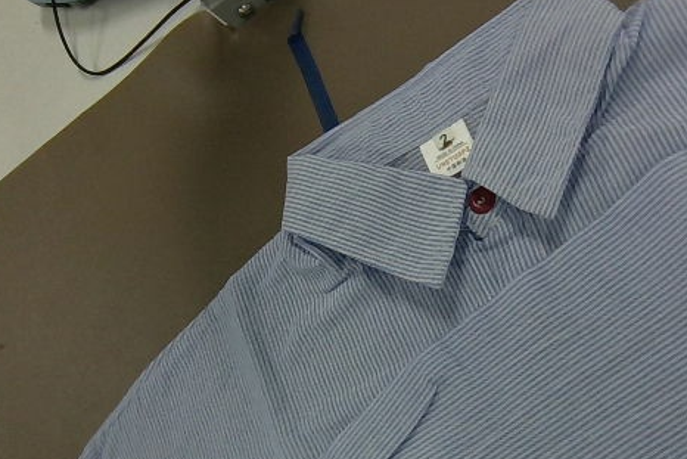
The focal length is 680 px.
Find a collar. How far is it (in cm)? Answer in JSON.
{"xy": [444, 185], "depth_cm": 32.5}
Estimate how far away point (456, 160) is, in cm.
33.3
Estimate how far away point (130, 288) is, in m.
0.416
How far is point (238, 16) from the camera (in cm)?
39.6
